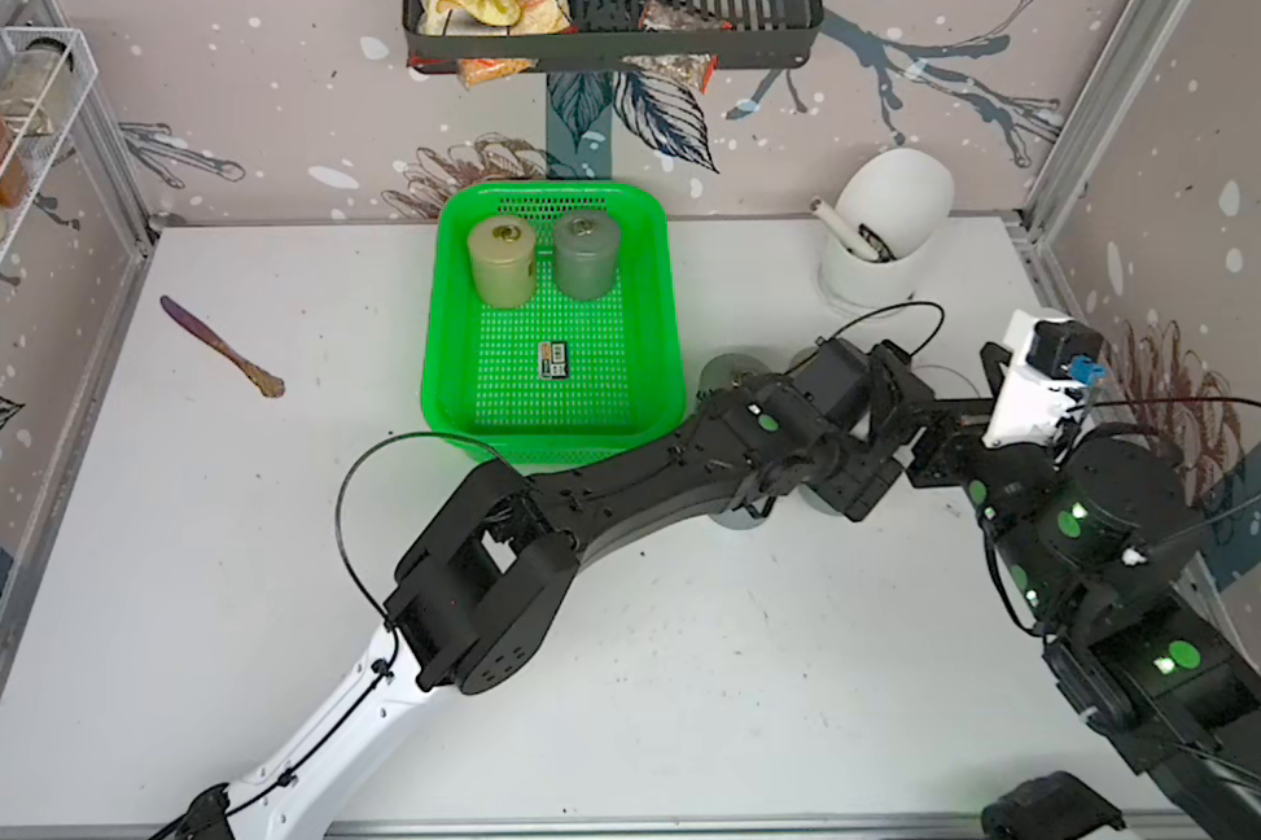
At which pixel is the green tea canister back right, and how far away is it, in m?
(583, 239), 1.086 m
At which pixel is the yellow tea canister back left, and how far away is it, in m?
(503, 246), 1.085 m
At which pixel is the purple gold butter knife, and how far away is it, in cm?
(270, 385), 106.6 cm
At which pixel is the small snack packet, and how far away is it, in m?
(665, 17), 0.925 m
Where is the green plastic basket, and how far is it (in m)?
(554, 333), 1.107 m
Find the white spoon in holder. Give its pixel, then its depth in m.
(859, 245), 1.064 m
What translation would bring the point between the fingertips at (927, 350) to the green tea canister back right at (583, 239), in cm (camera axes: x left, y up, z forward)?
24.2, 10.8, 37.9
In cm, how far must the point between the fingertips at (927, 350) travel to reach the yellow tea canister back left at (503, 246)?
51.4
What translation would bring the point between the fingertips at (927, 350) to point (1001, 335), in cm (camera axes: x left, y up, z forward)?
-0.7, 1.5, -9.9
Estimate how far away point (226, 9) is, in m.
1.05
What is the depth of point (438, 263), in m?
1.05
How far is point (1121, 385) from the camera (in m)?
1.11
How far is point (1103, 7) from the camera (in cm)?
107.6
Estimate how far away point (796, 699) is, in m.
0.85
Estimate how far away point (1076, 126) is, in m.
1.17
